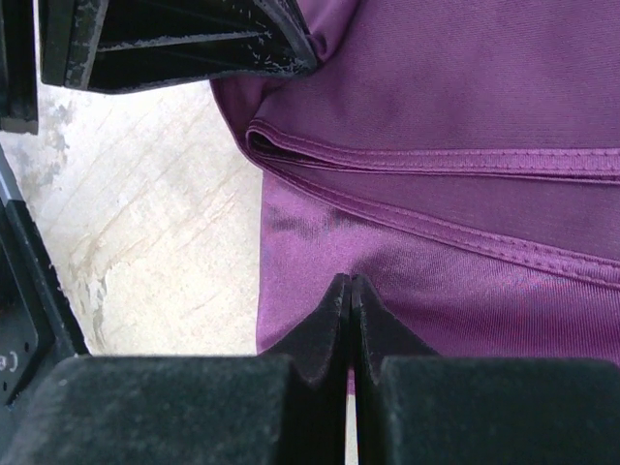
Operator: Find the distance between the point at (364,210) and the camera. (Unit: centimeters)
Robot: ~15.2 cm
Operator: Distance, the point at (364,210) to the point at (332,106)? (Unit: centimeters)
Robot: ~4.4 cm
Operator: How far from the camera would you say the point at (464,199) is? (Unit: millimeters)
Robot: ~131 mm
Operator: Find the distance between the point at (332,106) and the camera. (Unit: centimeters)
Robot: ~16.4 cm
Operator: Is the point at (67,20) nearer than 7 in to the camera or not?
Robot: Yes
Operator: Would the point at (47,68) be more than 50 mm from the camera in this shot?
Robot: Yes
